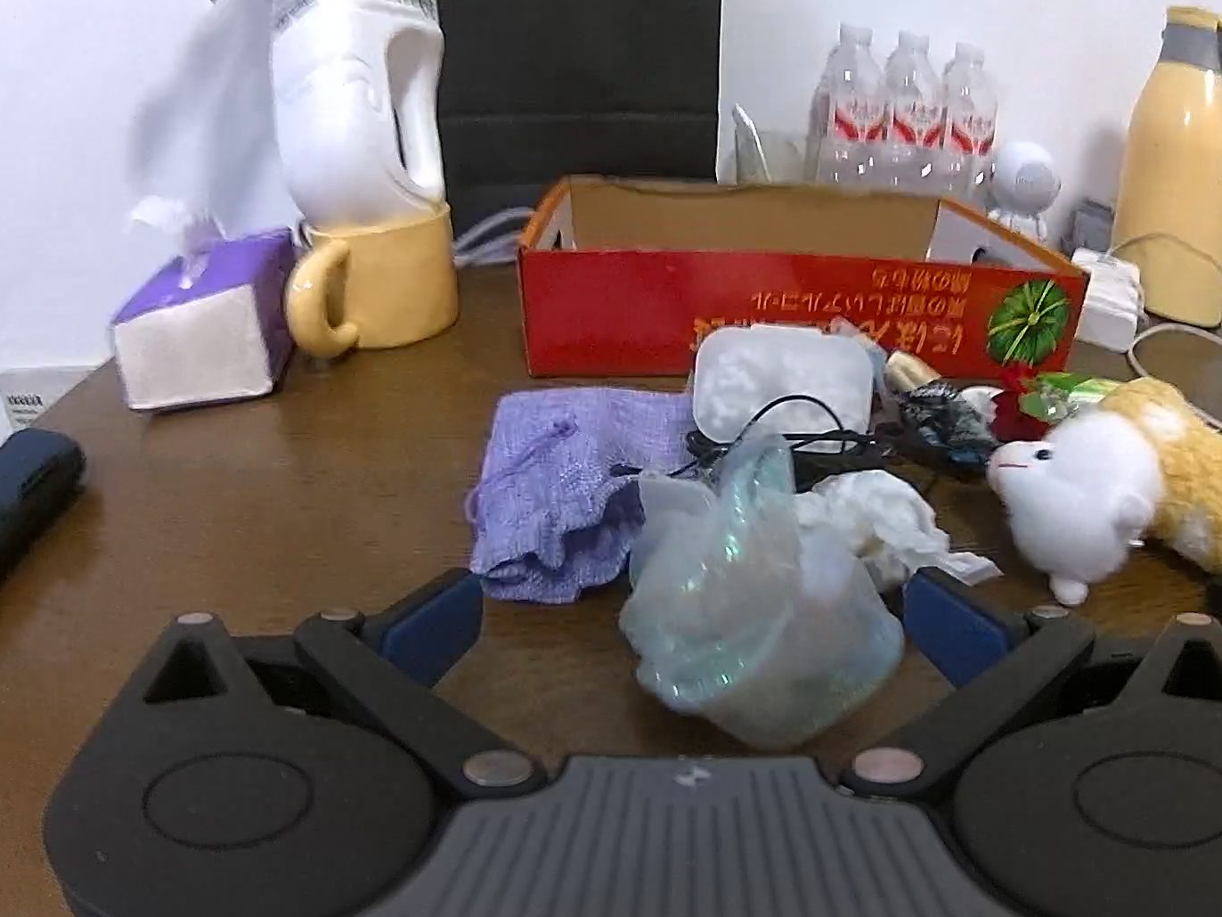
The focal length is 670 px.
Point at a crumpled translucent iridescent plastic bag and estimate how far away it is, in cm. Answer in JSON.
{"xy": [758, 607], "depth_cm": 15.4}
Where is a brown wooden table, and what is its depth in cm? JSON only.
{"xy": [255, 509], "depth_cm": 23.9}
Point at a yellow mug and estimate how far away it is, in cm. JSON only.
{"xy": [379, 290], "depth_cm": 36.4}
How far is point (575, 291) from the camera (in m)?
0.334
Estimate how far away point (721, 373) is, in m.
0.245
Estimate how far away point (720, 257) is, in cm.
32.6
